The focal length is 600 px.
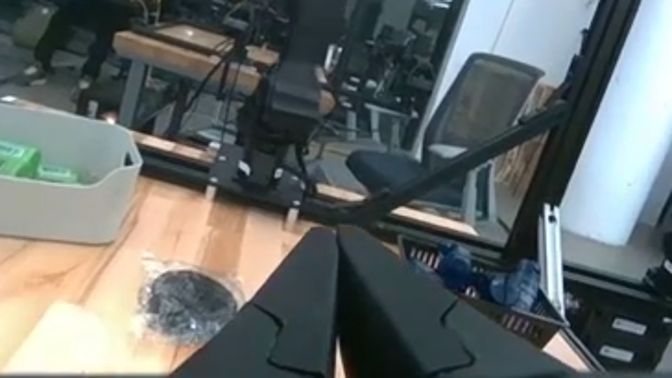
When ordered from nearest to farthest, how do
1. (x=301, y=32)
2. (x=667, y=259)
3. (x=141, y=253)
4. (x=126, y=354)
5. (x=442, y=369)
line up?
(x=442, y=369) → (x=126, y=354) → (x=141, y=253) → (x=301, y=32) → (x=667, y=259)

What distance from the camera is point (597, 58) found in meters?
0.750

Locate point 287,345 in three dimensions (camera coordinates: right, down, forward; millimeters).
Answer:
(-5, 17, 65)

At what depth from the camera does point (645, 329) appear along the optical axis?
86.2 centimetres

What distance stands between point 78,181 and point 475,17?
3.449m

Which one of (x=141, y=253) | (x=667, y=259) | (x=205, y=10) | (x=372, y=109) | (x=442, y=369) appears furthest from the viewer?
(x=205, y=10)

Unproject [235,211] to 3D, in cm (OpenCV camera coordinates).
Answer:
(-12.6, 2.7, 73.7)

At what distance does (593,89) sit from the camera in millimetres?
761

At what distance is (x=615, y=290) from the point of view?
854 millimetres

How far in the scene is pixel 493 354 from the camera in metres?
0.065

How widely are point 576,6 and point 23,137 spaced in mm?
3721

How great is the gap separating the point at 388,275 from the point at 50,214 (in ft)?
1.604

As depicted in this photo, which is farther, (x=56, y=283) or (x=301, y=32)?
(x=301, y=32)

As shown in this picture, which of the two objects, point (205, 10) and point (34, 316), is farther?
point (205, 10)

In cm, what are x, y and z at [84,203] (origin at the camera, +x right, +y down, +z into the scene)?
(-22.2, 1.3, 51.1)

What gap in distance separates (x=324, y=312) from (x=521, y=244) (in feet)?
2.567

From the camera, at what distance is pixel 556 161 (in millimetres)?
783

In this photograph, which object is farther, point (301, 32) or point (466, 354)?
point (301, 32)

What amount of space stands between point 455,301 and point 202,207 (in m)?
0.660

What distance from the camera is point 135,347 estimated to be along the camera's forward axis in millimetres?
422

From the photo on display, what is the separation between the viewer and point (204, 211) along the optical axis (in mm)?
703

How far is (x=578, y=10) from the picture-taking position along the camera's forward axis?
144.90 inches

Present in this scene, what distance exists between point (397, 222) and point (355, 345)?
0.762 metres
